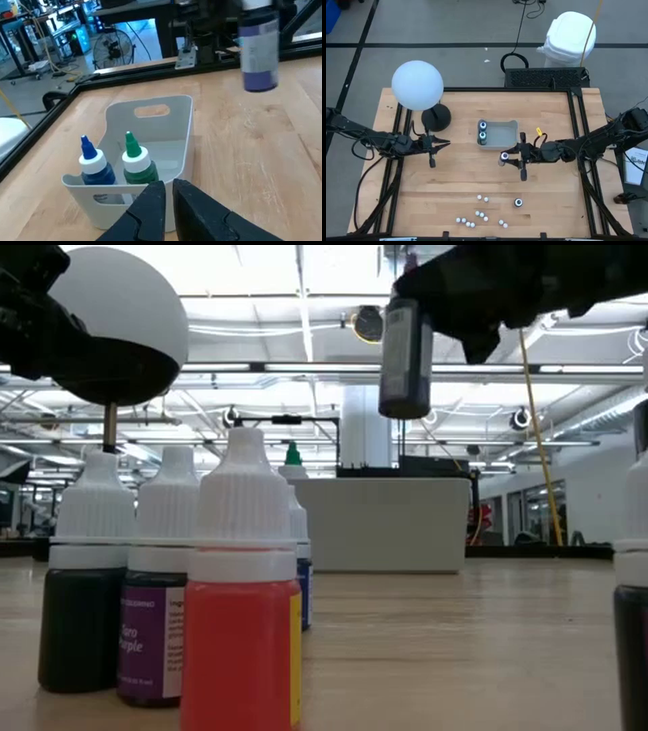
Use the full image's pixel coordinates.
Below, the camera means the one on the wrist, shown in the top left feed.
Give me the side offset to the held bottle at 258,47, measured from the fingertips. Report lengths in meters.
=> right: 0.104 m
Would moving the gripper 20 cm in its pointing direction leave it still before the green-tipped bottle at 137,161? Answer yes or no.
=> no
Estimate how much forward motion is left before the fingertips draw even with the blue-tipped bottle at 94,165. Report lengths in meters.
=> 0.156 m
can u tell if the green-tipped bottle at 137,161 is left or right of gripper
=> left
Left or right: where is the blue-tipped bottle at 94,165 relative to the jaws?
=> left
